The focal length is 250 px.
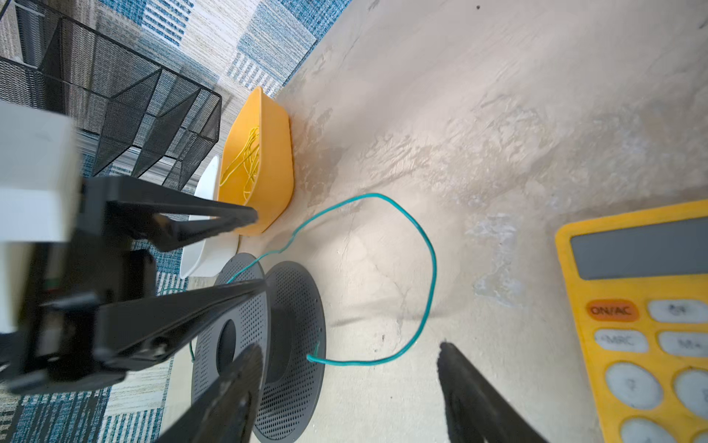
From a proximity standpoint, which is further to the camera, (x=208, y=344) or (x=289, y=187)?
(x=289, y=187)

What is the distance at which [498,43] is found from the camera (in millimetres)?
205

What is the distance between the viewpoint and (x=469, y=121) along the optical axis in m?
0.206

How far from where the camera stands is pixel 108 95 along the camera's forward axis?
1.950ft

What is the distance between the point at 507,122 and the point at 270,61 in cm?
52.2

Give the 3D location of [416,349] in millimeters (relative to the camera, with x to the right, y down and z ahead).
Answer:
(51, 94, 191)

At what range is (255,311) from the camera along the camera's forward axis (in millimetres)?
244

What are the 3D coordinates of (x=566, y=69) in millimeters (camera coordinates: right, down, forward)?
(144, -93, 165)

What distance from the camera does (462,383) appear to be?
73mm

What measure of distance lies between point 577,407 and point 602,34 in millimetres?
204

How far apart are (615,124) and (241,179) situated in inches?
20.39

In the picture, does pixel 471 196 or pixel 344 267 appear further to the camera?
pixel 344 267

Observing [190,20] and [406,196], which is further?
[190,20]

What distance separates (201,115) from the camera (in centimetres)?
62.9

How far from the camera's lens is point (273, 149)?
0.377 metres

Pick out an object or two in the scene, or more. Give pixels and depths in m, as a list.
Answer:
- yellow calculator [632,306]: 0.110 m

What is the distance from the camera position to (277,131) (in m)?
0.409

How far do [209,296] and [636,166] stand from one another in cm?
24.0
